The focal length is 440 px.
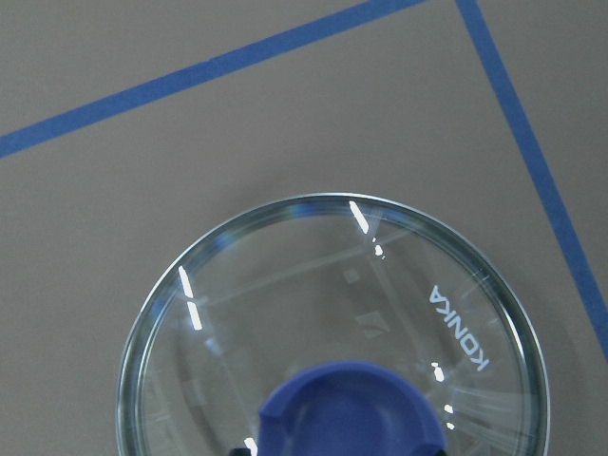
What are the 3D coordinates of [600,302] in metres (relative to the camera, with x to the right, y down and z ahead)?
(0.147, 0.036, 0.218)

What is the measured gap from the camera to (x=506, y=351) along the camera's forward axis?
201mm

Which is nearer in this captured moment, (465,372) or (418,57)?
(465,372)

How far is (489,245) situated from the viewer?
21.8cm

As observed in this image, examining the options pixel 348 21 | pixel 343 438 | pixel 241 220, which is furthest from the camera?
pixel 348 21

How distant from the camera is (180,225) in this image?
21.5 centimetres

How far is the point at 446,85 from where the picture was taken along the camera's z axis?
0.22m

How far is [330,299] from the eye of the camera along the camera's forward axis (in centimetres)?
20.6

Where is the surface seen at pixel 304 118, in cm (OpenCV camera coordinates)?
(0.0, -5.5, 21.9)

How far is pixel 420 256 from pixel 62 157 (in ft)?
0.59

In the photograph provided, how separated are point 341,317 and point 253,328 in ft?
0.14

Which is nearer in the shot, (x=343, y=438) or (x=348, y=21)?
(x=343, y=438)

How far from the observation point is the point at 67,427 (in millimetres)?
210

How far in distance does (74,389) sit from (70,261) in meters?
0.06

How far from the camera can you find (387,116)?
0.721ft

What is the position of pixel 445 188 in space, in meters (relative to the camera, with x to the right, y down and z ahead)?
(0.070, -0.021, 0.219)

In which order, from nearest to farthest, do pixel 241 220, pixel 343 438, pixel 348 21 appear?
pixel 343 438, pixel 241 220, pixel 348 21

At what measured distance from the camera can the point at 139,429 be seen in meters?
0.19

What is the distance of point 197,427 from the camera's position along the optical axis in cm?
20.1

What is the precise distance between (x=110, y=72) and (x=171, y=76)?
0.03m

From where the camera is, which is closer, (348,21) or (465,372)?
(465,372)

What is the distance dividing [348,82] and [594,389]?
195 millimetres

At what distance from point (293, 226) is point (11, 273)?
0.14 meters
